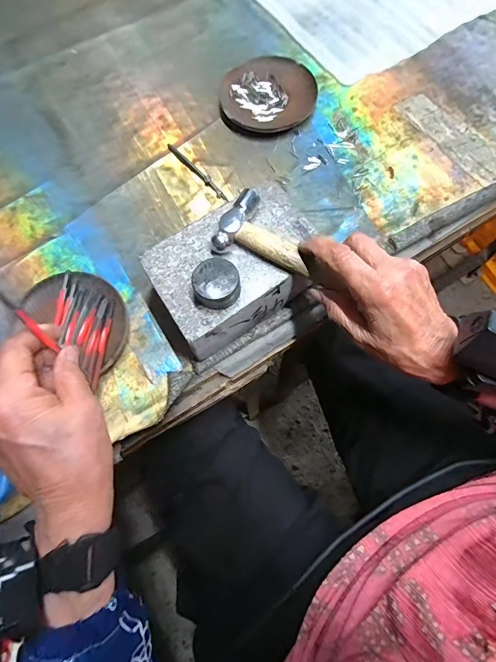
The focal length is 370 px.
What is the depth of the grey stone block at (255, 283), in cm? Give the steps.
Opposite edges: (155, 316), (308, 221)
Real size ≈ 16.7 cm
Size in the image = √((308 − 155)² + (316 − 221)²) = 180 px
Depth = focal length × real size / size in the image = 370 × 16.7 / 180 = 34.3 cm
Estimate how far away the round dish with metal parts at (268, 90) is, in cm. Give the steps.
Opposite edges: (218, 95), (318, 95)
Real size ≈ 12.1 cm
Size in the image = 318 − 218 = 100 px
Depth = focal length × real size / size in the image = 370 × 12.1 / 100 = 44.8 cm
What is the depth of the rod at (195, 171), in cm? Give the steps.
Opposite edges: (168, 144), (227, 200)
Real size ≈ 9.3 cm
Size in the image = √((227 − 168)² + (200 − 144)²) = 81 px
Depth = focal length × real size / size in the image = 370 × 9.3 / 81 = 42.5 cm
